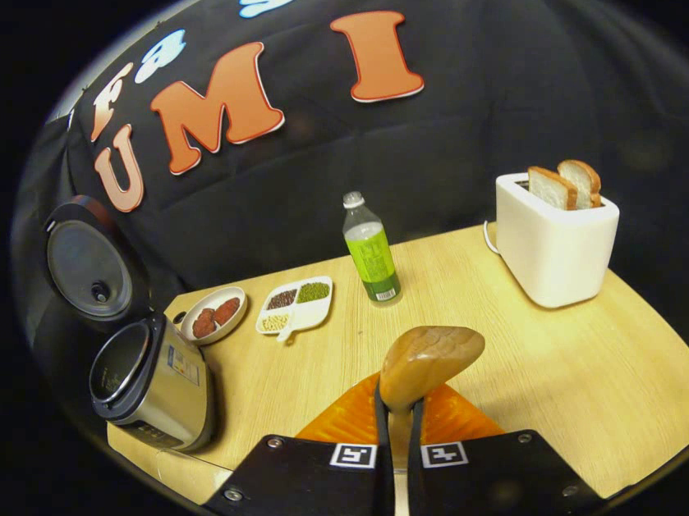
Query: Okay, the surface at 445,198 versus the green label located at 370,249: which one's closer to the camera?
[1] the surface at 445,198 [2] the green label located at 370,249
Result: [2]
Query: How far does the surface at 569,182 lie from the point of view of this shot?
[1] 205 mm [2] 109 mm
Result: [1]
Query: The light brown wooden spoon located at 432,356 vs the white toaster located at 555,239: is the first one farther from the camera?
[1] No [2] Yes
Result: [1]
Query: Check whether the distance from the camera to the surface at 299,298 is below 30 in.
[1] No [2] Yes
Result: [2]
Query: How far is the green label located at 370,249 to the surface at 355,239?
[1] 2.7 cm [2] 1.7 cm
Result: [1]
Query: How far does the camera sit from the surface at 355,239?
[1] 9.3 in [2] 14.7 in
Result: [2]
